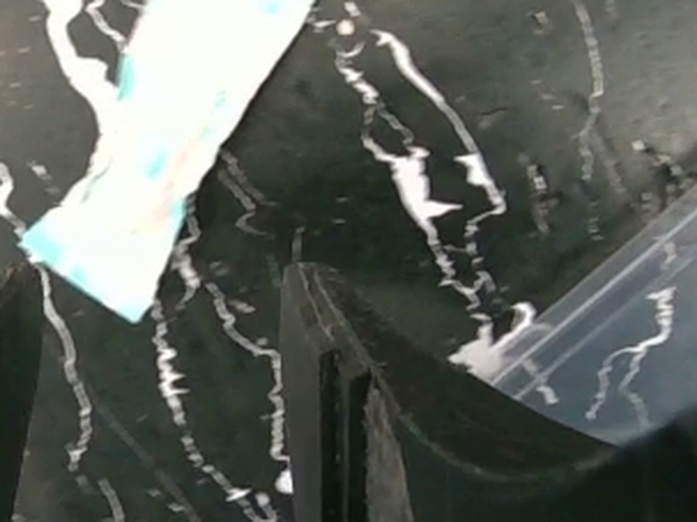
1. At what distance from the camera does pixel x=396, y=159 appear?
7.4 inches
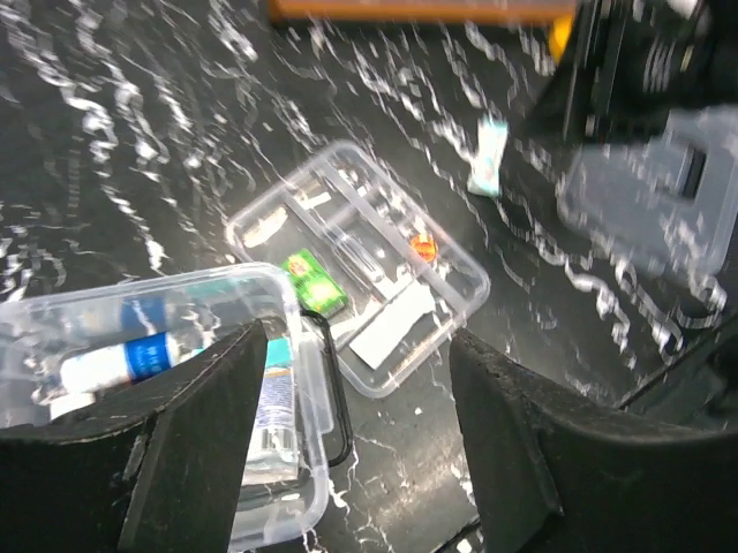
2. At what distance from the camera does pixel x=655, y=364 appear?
16.7 inches
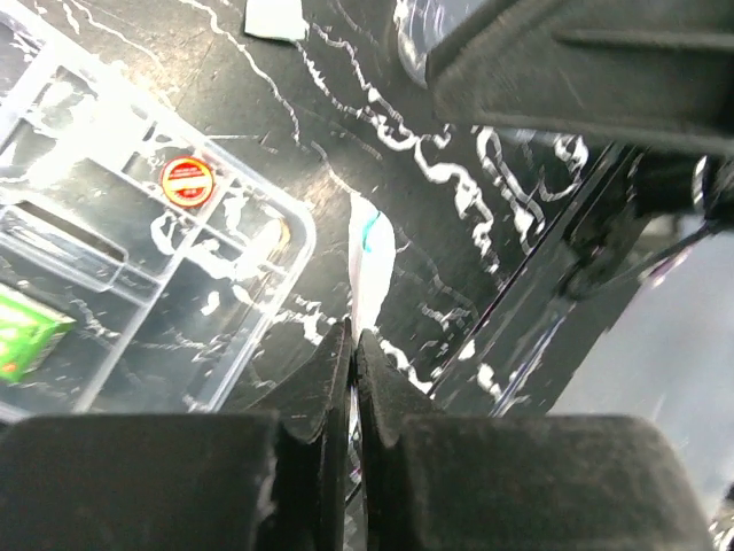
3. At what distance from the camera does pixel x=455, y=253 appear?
12.8 inches
